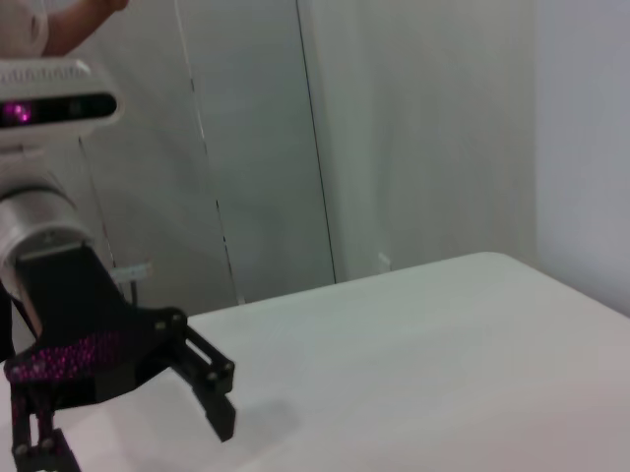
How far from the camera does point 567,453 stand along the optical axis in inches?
16.90

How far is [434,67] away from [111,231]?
1.248 metres

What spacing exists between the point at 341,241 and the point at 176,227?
560 mm

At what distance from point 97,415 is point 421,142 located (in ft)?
3.129

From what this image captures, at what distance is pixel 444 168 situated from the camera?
4.073ft

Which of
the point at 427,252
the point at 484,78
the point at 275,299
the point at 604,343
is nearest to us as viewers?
the point at 604,343

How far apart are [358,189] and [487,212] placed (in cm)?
66.3

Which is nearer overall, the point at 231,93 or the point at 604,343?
the point at 604,343

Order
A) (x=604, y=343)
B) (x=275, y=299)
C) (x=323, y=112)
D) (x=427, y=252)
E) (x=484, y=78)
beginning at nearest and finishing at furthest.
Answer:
(x=604, y=343)
(x=275, y=299)
(x=484, y=78)
(x=427, y=252)
(x=323, y=112)

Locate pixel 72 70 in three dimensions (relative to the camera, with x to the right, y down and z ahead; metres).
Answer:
(-0.144, -0.097, 0.348)

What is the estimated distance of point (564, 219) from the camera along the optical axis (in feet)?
2.268

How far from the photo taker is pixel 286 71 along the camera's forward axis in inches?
76.24

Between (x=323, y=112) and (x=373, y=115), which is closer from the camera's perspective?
(x=373, y=115)

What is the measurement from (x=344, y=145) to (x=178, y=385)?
1.298 meters

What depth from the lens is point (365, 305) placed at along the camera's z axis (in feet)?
2.263

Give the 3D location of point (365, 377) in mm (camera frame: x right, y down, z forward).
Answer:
(40, 128, 548)

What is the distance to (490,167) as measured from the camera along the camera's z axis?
1079 millimetres

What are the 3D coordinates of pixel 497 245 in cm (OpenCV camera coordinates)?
(32.9, 1.4, 112.1)

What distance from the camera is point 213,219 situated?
2.042 metres

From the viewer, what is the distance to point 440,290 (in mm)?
706

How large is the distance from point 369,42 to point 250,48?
57.8 cm

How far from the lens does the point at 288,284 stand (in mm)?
2176
